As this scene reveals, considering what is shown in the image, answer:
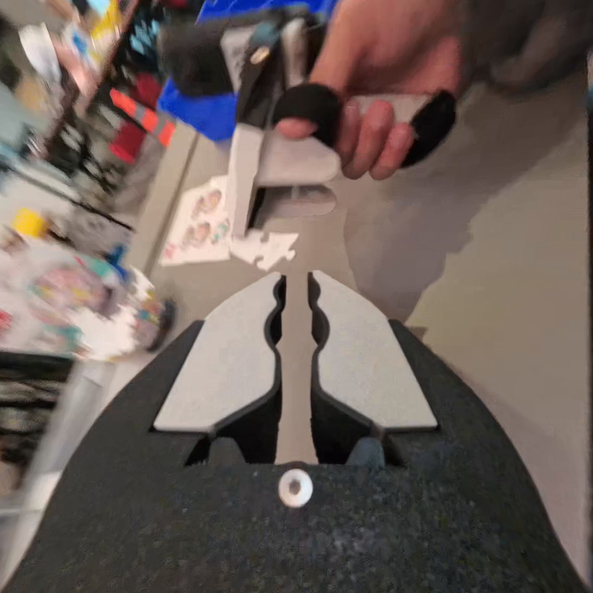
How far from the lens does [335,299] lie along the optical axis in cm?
10.5

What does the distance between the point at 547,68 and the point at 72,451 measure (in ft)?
2.411

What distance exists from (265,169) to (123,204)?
4122 millimetres

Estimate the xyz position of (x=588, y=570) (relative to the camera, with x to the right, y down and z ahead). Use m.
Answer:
(0.126, 0.118, 0.118)

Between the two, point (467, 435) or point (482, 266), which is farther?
point (482, 266)

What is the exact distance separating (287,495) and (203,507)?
15 millimetres

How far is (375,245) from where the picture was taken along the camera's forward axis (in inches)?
9.26

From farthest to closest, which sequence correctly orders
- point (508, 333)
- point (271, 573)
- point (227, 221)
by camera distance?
point (227, 221)
point (508, 333)
point (271, 573)

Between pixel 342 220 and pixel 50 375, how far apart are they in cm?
199.3

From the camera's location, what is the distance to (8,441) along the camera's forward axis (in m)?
2.081

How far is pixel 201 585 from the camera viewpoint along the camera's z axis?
0.129ft

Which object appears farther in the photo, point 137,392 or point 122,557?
point 137,392

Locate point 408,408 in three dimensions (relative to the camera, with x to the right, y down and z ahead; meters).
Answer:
(0.027, 0.027, 0.066)

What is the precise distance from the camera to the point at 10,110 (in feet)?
15.095

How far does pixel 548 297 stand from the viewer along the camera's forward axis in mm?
154

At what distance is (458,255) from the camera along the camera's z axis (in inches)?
7.49

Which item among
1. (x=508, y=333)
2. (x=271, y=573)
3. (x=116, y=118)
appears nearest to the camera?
(x=271, y=573)

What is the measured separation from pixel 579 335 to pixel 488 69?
0.676ft

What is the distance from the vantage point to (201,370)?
0.252 feet

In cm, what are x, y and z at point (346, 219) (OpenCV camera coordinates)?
(4.8, -7.3, 26.3)

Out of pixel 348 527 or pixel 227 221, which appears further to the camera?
pixel 227 221

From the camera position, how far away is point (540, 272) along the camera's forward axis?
0.521 ft
